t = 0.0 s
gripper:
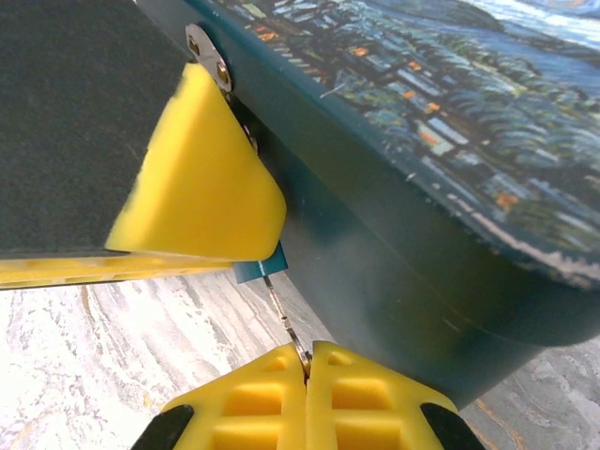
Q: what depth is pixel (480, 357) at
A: 6.6 centimeters
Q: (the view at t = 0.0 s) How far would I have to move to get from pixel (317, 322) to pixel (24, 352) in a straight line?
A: 11.8 centimeters
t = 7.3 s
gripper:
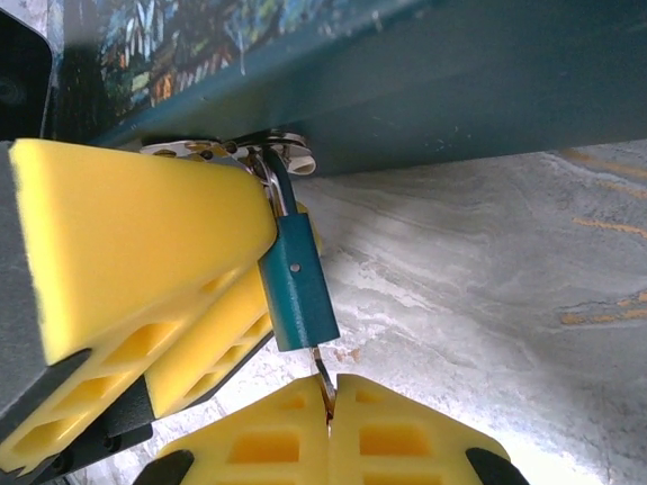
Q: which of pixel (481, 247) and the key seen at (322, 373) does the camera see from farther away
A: pixel (481, 247)
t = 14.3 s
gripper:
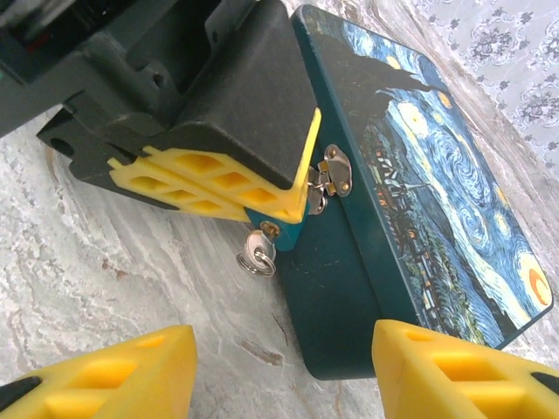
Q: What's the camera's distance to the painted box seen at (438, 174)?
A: 16.7 centimeters
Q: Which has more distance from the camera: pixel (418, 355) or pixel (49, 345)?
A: pixel (49, 345)
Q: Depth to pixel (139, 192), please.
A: 10.3 centimeters
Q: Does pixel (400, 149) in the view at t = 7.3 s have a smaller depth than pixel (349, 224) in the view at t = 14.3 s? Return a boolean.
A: true
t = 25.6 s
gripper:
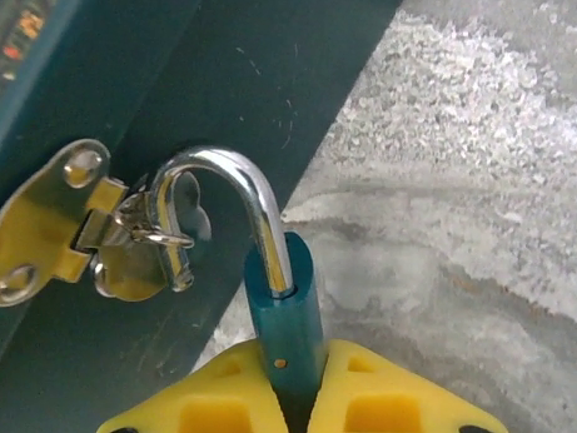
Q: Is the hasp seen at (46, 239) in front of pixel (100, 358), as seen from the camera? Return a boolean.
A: true
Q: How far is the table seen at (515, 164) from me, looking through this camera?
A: 10.0 centimeters
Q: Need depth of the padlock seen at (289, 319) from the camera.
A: 7.4 centimeters
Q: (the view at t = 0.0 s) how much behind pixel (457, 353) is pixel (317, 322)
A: 6.9 centimeters
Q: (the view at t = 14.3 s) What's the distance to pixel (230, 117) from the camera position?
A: 7.1 centimeters
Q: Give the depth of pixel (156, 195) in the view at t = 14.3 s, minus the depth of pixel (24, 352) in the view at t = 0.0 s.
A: -4.2 centimeters
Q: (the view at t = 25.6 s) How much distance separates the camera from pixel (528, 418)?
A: 9.2 centimeters
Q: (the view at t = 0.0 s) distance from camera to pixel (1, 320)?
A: 15.5 centimeters
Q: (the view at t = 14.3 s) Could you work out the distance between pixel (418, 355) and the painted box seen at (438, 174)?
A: 11.8 centimeters
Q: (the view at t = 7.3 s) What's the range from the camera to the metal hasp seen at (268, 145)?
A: 9.6 centimeters
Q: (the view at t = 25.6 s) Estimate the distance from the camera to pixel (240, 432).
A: 7.4 centimeters
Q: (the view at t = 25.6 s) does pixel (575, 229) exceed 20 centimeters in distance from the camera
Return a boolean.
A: false
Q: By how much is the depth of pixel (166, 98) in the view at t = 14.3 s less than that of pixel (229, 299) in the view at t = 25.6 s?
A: 5.2 centimeters
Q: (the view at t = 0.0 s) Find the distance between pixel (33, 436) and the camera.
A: 13.0 centimeters
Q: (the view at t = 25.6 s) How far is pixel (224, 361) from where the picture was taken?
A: 8.6 centimeters
